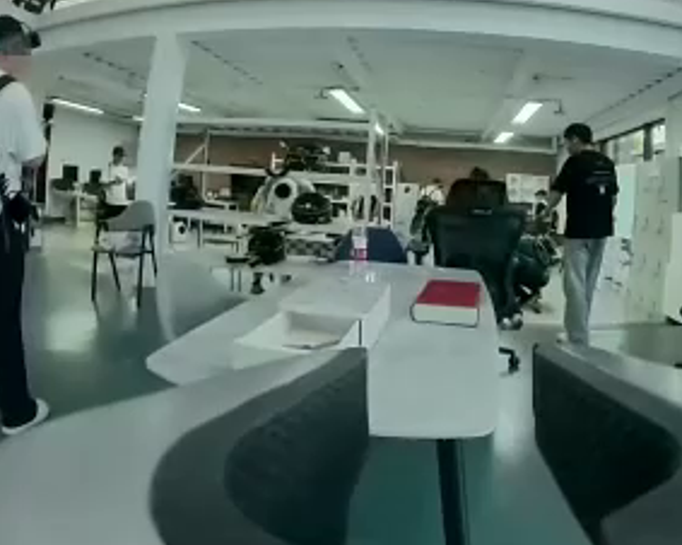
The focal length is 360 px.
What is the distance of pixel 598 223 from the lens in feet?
6.923

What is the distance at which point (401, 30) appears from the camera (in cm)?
240.5

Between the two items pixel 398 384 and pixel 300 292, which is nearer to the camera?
pixel 398 384

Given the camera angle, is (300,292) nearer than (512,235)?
Yes

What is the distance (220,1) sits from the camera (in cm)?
274.4

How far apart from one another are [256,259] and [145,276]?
47.06 inches

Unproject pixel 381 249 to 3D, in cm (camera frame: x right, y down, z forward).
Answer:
(24.5, -13.6, 225.6)

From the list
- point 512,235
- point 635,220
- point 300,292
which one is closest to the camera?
point 300,292

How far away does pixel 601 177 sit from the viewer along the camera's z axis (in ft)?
6.588

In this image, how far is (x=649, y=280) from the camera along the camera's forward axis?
2.977 meters

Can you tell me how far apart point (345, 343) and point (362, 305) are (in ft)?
0.452

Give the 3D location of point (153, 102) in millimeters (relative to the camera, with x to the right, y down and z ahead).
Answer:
(-1823, -1445, 3154)

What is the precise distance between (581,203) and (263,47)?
3740mm

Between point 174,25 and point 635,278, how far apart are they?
550.3 centimetres

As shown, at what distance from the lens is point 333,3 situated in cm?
249.8

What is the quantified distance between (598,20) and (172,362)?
10.798 feet

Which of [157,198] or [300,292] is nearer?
[300,292]

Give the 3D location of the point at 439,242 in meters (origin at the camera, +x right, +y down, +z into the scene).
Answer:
(0.496, -0.144, 1.821)

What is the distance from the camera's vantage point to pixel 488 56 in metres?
3.248

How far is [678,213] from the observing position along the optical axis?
2346 millimetres

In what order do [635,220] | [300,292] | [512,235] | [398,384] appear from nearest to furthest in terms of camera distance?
1. [398,384]
2. [300,292]
3. [512,235]
4. [635,220]

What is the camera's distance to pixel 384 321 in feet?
3.041

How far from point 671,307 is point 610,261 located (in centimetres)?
218.5
